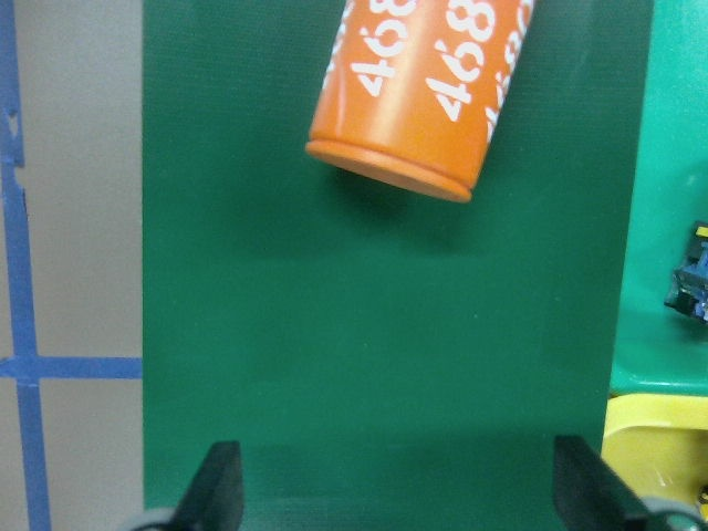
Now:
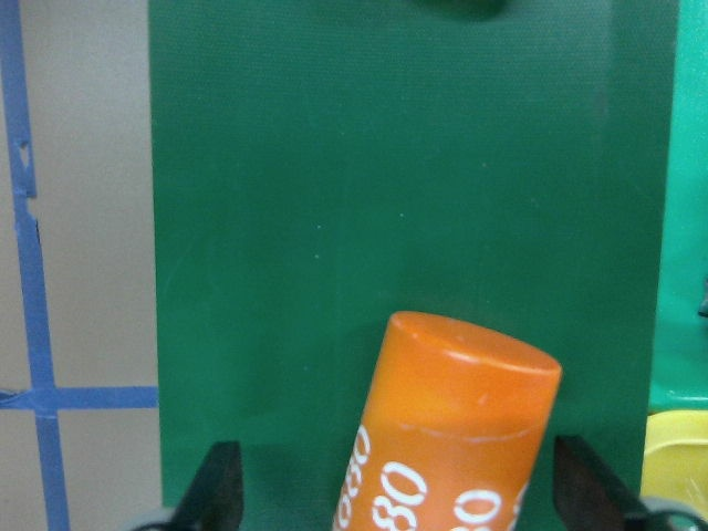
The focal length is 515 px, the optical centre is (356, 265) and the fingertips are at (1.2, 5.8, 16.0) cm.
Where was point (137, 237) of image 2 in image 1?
[124, 210]
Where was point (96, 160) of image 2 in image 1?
[86, 132]
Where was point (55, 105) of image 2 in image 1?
[46, 76]
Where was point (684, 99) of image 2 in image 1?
[657, 92]
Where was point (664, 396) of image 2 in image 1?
[627, 380]
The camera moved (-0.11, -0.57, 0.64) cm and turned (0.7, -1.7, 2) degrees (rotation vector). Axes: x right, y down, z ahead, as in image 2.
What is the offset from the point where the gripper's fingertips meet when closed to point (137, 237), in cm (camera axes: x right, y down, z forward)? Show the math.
Same point in image 1: (124, 210)
Lens distortion: small
Corrected for the turn = (124, 210) rotated by (-0.7, 1.7, -2) degrees = (141, 225)
Parallax in y = 225 - 237 = -12 px
Pixels from centre = 225 - 265 = -40 px
Depth = (focal length * move down - pixels from centre * move ahead) / parallax = (515 * (-0.57) - (-40) * 0.64) / (-12) = (-293.55 - (-25.6)) / (-12) = -267.95 / (-12) = 22.3 cm
Right of the camera = (x - centre x) * depth / focal length = (137 - 356) * 22.3 / 515 = -9.5 cm
Down from the camera = (y - centre y) * depth / focal length = (237 - 265) * 22.3 / 515 = -1.2 cm
Offset = (right, down, depth) - fingertips = (-9.5, -1.2, 22.3) - (1.2, 5.8, 16.0) = (-10.7, -7.0, 6.3) cm
Between the fingers? no
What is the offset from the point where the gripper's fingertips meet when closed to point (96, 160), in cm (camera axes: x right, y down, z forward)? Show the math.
Same point in image 1: (86, 132)
Lens distortion: small
Corrected for the turn = (86, 132) rotated by (-0.7, 1.7, -2) degrees = (102, 150)
Parallax in y = 150 - 160 = -10 px
Pixels from centre = 150 - 265 = -115 px
Depth = (focal length * move down - pixels from centre * move ahead) / parallax = (515 * (-0.57) - (-115) * 0.64) / (-10) = (-293.55 - (-73.6)) / (-10) = -219.95 / (-10) = 22.0 cm
Right of the camera = (x - centre x) * depth / focal length = (96 - 356) * 22.0 / 515 = -11.1 cm
Down from the camera = (y - centre y) * depth / focal length = (160 - 265) * 22.0 / 515 = -4.5 cm
Offset = (right, down, depth) - fingertips = (-11.1, -4.5, 22.0) - (1.2, 5.8, 16.0) = (-12.3, -10.3, 6.0) cm
Between the fingers? no
